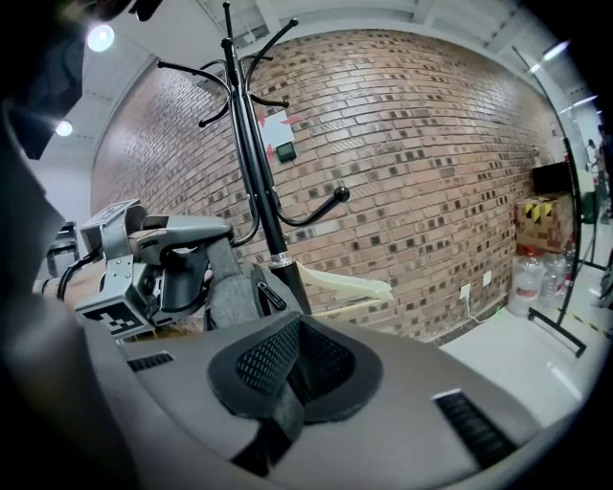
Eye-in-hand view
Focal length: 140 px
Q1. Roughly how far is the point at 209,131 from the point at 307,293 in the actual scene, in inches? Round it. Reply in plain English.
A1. About 46 inches, straight-line.

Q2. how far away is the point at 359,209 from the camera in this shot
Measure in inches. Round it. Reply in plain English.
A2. The point at 359,209 sits about 25 inches away.

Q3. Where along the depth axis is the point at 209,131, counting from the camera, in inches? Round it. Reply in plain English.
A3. I'd say 27 inches.

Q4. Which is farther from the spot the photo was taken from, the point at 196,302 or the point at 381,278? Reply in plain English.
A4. That would be the point at 381,278.

